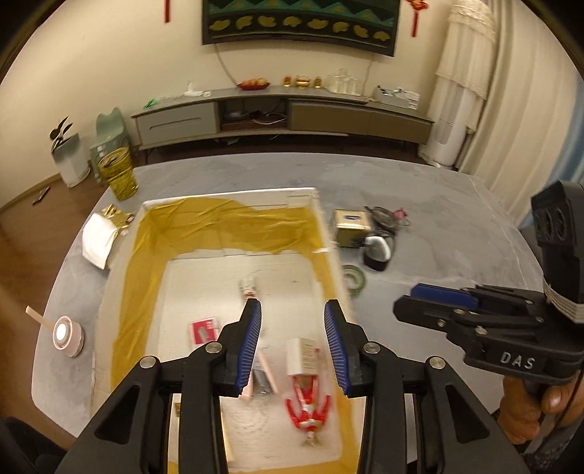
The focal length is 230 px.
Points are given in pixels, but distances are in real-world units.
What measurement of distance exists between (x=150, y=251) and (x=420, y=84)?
2.286 meters

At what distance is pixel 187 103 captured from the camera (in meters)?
1.127

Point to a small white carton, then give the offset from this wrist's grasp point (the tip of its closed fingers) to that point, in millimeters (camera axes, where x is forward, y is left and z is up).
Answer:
(303,356), offset (88, -13, -81)

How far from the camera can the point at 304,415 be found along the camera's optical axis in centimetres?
19.6

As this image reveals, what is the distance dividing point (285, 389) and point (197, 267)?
0.705ft

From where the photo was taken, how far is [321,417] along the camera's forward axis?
196 millimetres

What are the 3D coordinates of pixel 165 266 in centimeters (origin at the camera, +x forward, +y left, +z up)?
(31.2, 19.8, -3.1)

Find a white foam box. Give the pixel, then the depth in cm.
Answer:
[226,195], 26.1 cm

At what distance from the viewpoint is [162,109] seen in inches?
43.74

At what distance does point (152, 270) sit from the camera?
0.908 ft

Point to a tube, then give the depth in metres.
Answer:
(249, 288), 0.301 metres

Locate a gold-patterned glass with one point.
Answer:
(119,173)

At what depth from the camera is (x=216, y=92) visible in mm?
1261

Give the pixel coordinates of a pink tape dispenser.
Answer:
(68, 335)

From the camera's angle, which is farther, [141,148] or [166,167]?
[141,148]

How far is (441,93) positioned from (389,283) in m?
1.896

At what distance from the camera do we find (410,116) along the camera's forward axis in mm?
1325

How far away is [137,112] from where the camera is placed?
1.122 m

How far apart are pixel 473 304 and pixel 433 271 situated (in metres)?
0.240

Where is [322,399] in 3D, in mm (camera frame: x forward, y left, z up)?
(212, -36, -174)

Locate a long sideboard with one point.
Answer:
[285, 113]

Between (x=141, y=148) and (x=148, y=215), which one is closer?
(x=148, y=215)

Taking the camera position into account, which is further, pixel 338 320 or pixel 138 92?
pixel 138 92
